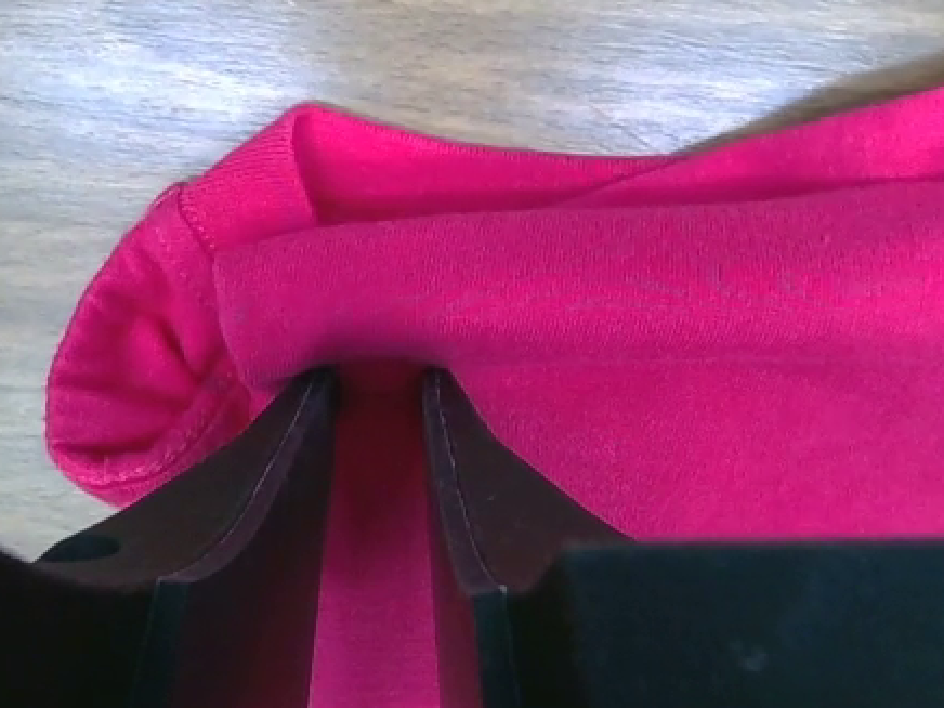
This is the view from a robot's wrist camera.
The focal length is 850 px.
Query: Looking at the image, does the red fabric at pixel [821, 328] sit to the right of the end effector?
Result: Yes
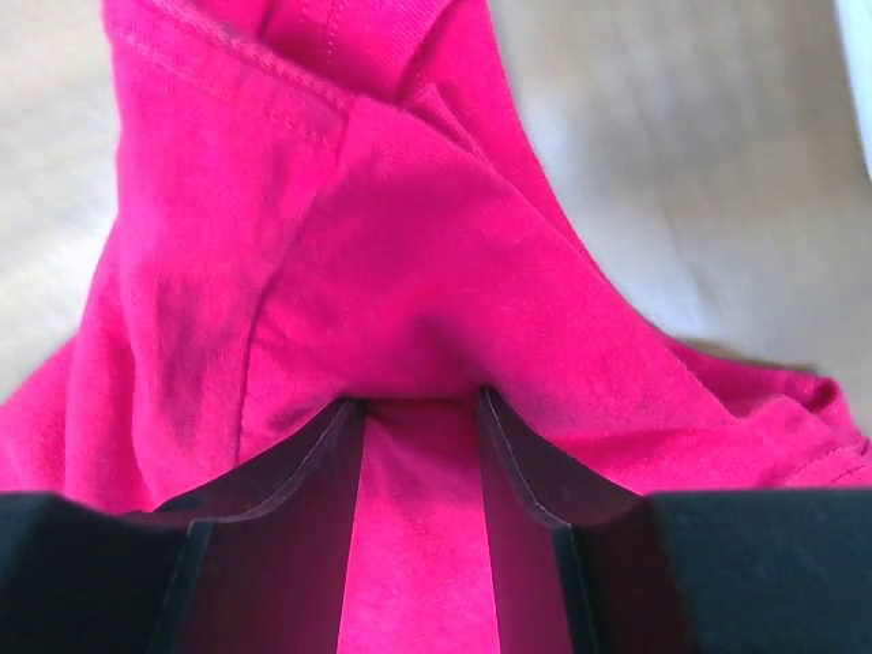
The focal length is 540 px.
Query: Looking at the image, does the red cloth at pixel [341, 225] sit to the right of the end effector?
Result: No
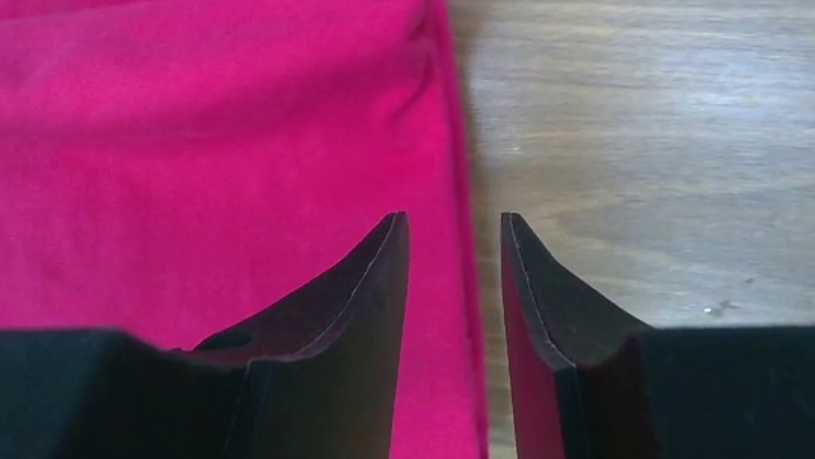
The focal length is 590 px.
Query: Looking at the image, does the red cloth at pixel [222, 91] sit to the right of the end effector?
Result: No
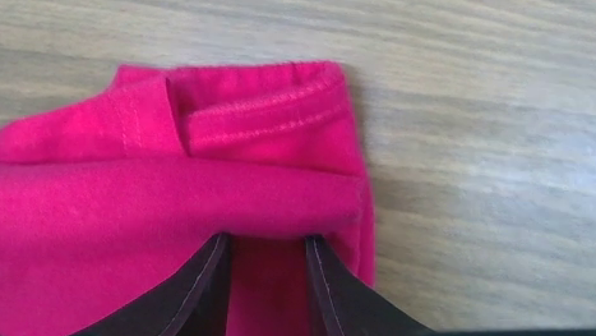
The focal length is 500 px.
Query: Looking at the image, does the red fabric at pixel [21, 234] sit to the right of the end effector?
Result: No
